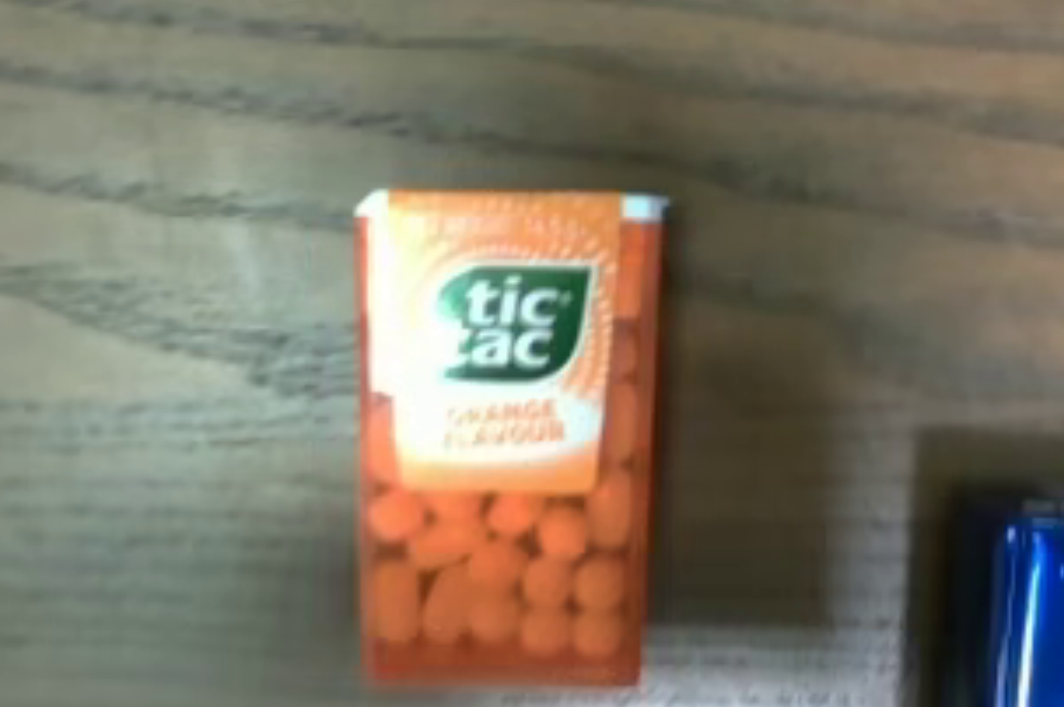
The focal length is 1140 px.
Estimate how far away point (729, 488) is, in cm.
15.8
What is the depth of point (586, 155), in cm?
15.4
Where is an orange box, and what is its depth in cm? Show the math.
Pixel: (509, 278)
Edge pixels: (503, 684), (511, 194)
Apparent size = √((511 − 503)² + (684 − 194)²) = 490 px
Real size ≈ 6.4 cm
Distance from the camera = focal length × real size / apparent size = 1140 × 6.4 / 490 = 14.9 cm
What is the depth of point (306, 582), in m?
0.160
